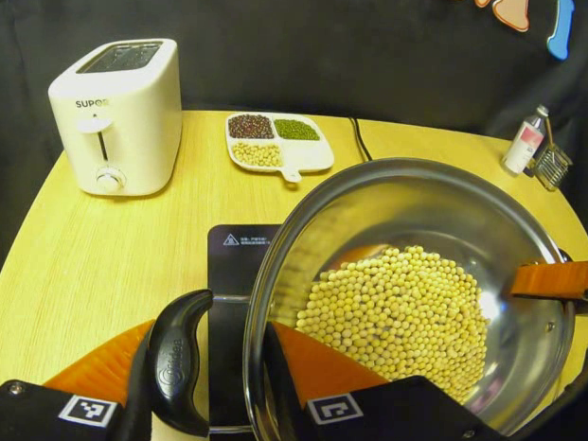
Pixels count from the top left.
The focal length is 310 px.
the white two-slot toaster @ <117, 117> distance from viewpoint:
9.1 inches
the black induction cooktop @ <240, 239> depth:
10.1 inches
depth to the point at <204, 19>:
13.3 inches
